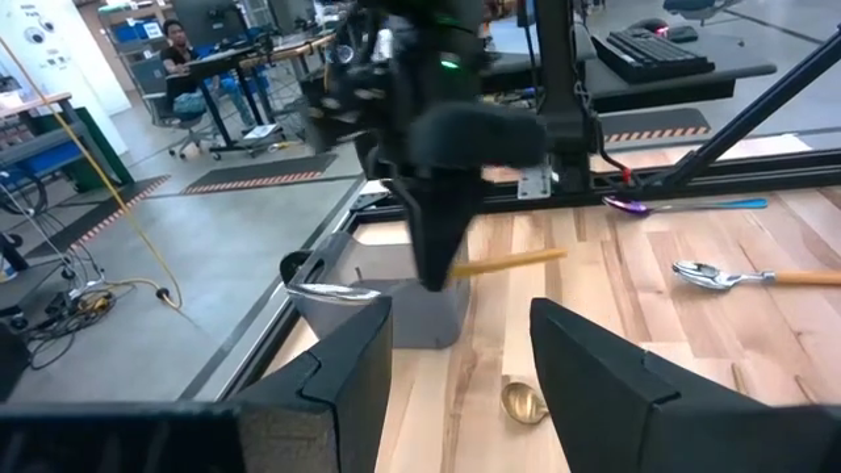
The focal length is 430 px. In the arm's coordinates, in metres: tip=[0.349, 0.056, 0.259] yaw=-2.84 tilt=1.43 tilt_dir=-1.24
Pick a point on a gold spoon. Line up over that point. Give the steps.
Gold spoon: at (523, 405)
Where the gripper would land: below the picture
Offset right in the picture ≈ 0.027 m
Offset up in the picture ≈ 0.180 m
Picture right, in the arm's axes = (cos(yaw), sin(yaw)) = (cos(-2.84), sin(-2.84)) = (-0.955, -0.297)
Picture up, in the arm's axes = (-sin(yaw), cos(yaw)) = (0.297, -0.955)
Move = offset right × picture right + offset up × picture up = 0.027 × (-0.955, -0.297) + 0.180 × (0.297, -0.955) = (0.028, -0.180) m
New position = tip + move = (0.349, 0.056) + (0.028, -0.180) = (0.377, -0.124) m
Length of the move = √(0.028² + (-0.180)²) = 0.182 m
Lined up before the move (within 0.02 m)? 0.182 ≥ 0.02, so no
